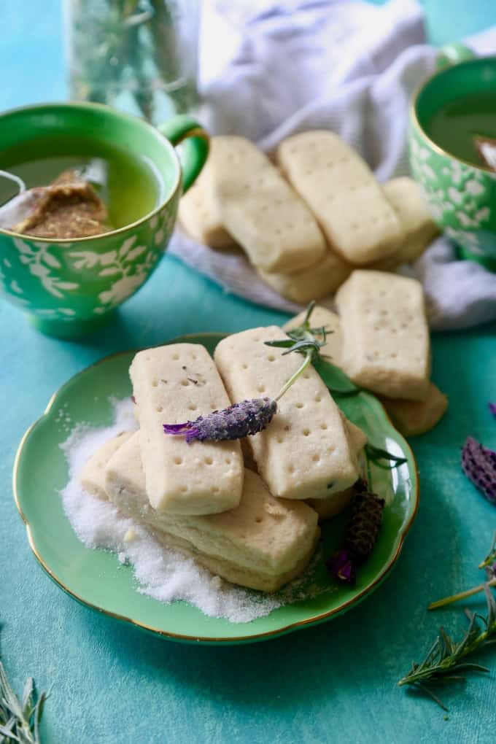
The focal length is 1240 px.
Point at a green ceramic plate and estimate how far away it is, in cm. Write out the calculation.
Location: (120, 584)
Edge pixels: (16, 494), (400, 548)
Apparent span = √((400 - 16)² + (548 - 494)²) = 388 px
Actual span ≈ 14.9 cm
Distance = focal length × actual span / apparent span = 1240 × 14.9 / 388 = 47.6 cm
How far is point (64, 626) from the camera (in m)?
0.469
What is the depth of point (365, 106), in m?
0.662
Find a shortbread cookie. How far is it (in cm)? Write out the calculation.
Location: (229, 534)
Edge pixels: (106, 482), (309, 558)
Apparent span = √((309 - 106)² + (558 - 482)²) = 217 px
Actual span ≈ 8.1 cm
Distance = focal length × actual span / apparent span = 1240 × 8.1 / 217 = 46.3 cm
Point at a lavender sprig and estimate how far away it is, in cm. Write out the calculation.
Location: (252, 407)
Edge pixels: (188, 443), (325, 334)
Apparent span = √((325 - 188)² + (443 - 334)²) = 175 px
Actual span ≈ 6.5 cm
Distance = focal length × actual span / apparent span = 1240 × 6.5 / 175 = 46.1 cm
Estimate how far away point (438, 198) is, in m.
0.589
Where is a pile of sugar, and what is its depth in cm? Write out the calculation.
Location: (152, 555)
Edge pixels: (61, 446), (255, 618)
Apparent span = √((255 - 61)² + (618 - 446)²) = 259 px
Actual span ≈ 9.9 cm
Distance = focal length × actual span / apparent span = 1240 × 9.9 / 259 = 47.4 cm
